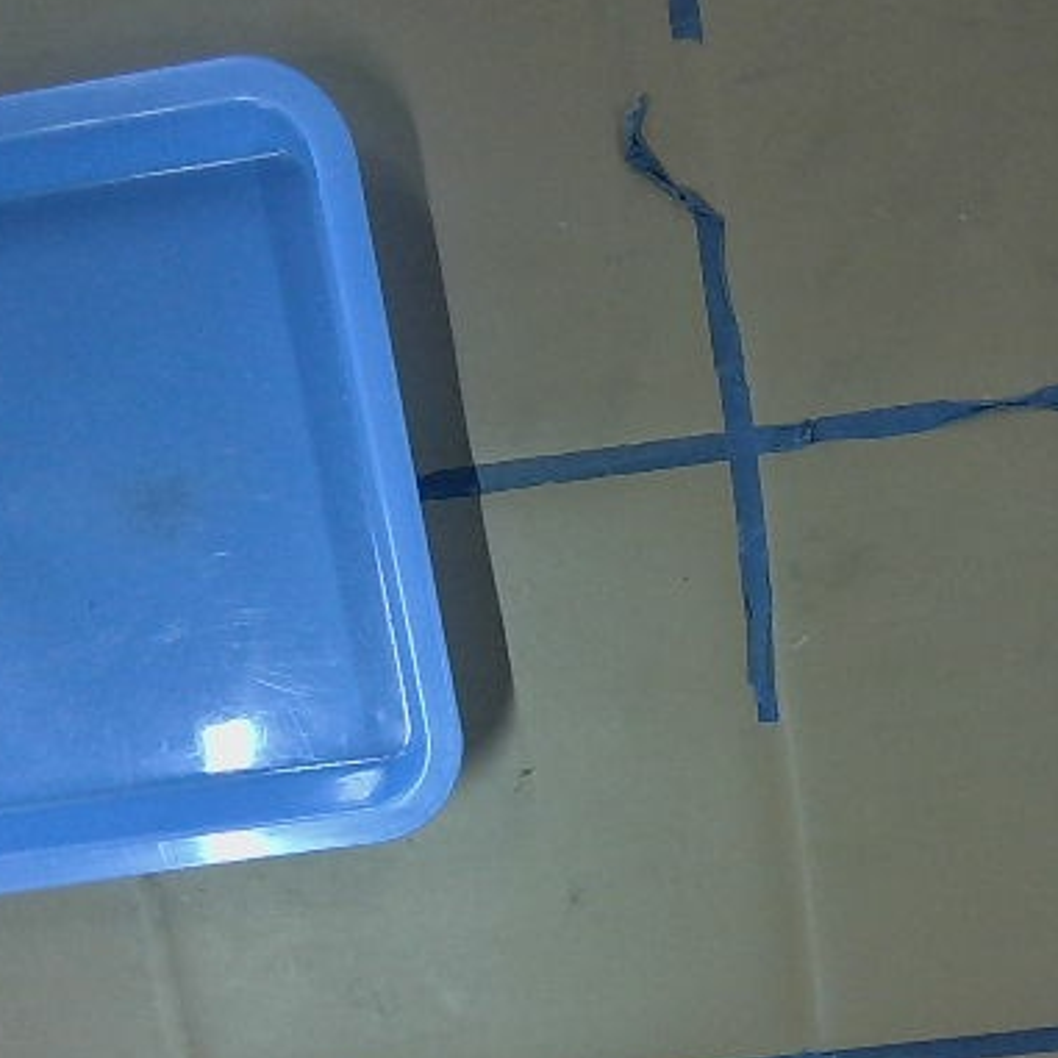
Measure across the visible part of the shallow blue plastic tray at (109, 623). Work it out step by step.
Real size ≈ 26.4 cm
Edges: (21, 96), (127, 872)
Size in the image = √((127 - 21)² + (872 - 96)²) = 783 px
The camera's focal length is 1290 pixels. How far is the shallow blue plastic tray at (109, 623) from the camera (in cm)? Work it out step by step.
Depth = focal length · real size / size in the image = 1290 · 26.4 / 783 = 43.5 cm
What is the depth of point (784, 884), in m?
0.488
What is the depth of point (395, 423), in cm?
42.9
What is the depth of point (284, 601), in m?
0.473
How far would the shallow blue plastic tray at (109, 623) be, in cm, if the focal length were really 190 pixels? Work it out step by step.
Depth = focal length · real size / size in the image = 190 · 26.4 / 783 = 6.4 cm
